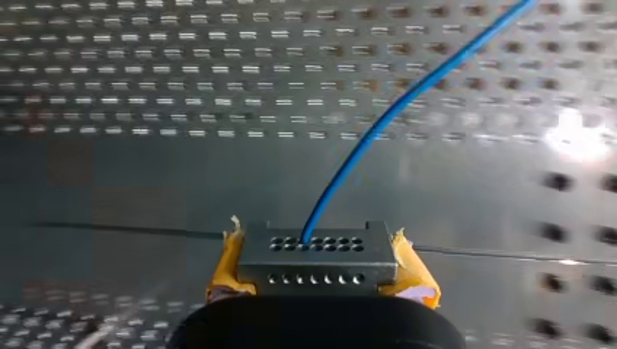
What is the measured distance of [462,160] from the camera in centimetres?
25.8

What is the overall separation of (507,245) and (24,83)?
13.18 inches

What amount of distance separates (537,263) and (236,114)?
0.205 meters

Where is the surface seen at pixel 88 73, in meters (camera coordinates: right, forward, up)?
(-0.148, 0.293, 0.075)

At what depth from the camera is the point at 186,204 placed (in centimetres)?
29.7

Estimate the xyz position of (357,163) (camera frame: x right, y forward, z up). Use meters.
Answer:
(0.029, 0.270, 0.014)

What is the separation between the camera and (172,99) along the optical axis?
0.936ft

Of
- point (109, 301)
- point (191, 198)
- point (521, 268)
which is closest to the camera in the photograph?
point (521, 268)

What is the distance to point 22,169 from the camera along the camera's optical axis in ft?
1.039

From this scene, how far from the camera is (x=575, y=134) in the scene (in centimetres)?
24.5

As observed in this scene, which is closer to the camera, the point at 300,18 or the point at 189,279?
the point at 300,18

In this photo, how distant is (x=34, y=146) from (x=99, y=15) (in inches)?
4.13

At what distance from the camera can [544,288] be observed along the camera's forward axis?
0.263 metres

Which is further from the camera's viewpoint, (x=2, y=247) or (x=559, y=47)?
(x=2, y=247)

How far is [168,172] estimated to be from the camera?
296 millimetres

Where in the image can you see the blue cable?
(408,95)

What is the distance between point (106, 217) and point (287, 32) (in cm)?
18.0

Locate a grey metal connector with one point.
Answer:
(316, 252)

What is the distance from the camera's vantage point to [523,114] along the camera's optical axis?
0.248 metres
